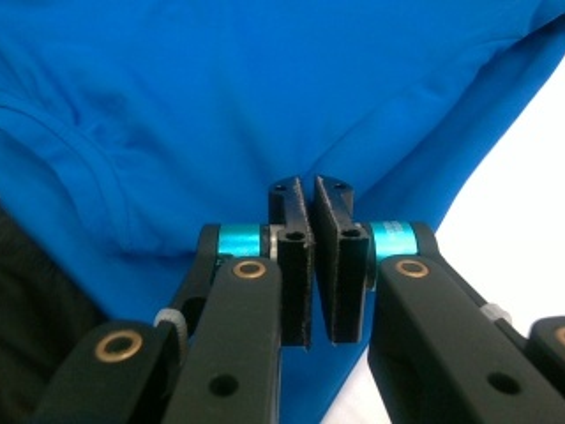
Operator: Find the distance between the cloth seen at 248,87 and the camera.
Robot: 0.183 m
Operator: For this image, determine the depth of pixel 521,288.
Robot: 0.188 m
Operator: Give the depth of pixel 210,129 relative to the camera.
Robot: 0.179 m
Operator: how far pixel 297,237 from the cloth seen at 248,87
Robot: 0.118 m
